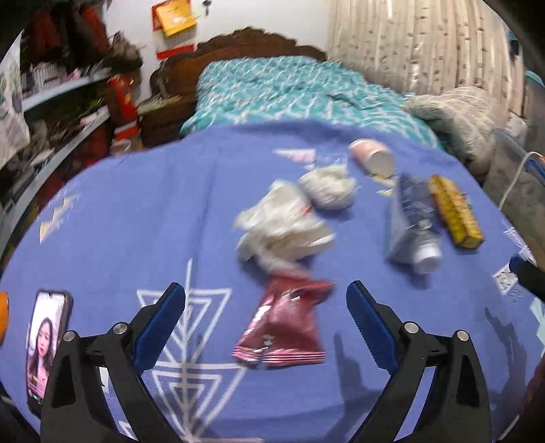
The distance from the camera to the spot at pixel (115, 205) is 25 cm.
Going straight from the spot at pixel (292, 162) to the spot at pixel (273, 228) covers 22 cm.
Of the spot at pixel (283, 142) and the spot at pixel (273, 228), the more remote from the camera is the spot at pixel (283, 142).
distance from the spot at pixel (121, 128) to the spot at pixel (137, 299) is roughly 179 cm
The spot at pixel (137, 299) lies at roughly 15 cm from the camera.
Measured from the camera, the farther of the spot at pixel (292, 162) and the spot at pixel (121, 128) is the spot at pixel (121, 128).
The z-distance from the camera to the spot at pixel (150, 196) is 26 cm.
